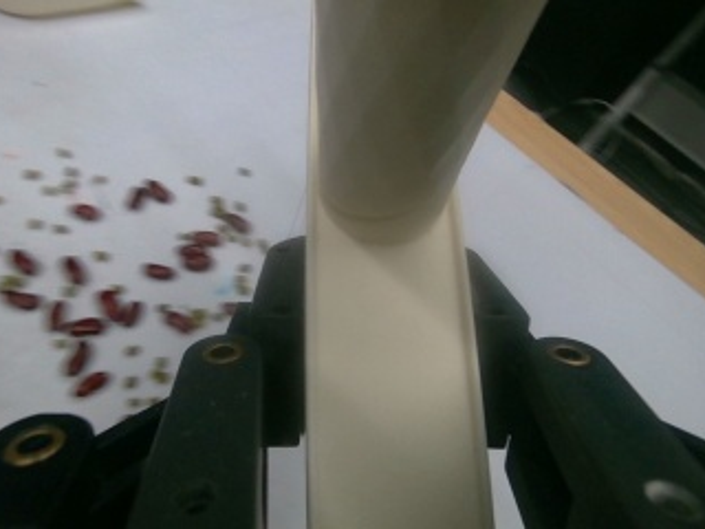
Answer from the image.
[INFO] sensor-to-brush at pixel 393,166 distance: 3.1 inches
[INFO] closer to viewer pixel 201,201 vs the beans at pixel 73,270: the beans at pixel 73,270
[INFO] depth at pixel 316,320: 3.2 inches
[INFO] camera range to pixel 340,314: 3.2 inches
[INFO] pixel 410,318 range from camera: 3.2 inches
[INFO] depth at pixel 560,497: 2.4 inches
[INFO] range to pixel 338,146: 3.2 inches
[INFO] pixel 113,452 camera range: 2.5 inches
